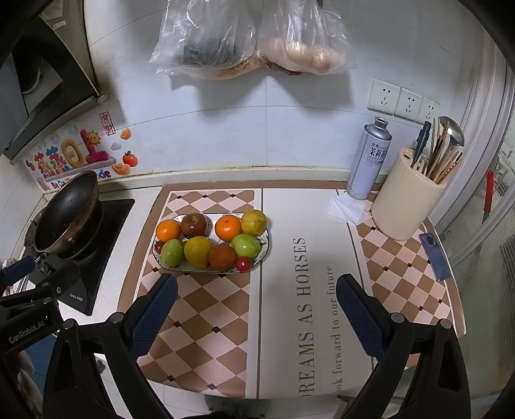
Should a person facing the camera turn left to look at the cream utensil holder located at [405, 200]? Answer: yes
Suppose I mirror this picture across its horizontal axis. Would the cream utensil holder located at [405, 200] then appear on the left or right? Answer: right
